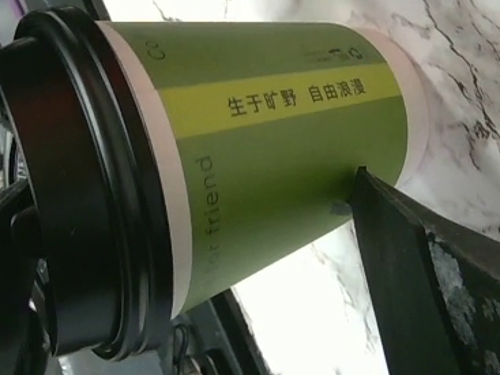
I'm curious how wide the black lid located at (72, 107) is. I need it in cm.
~2.4 cm

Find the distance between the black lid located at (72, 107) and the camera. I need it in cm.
~10.9 cm

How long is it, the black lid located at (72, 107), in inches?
~3.2 in

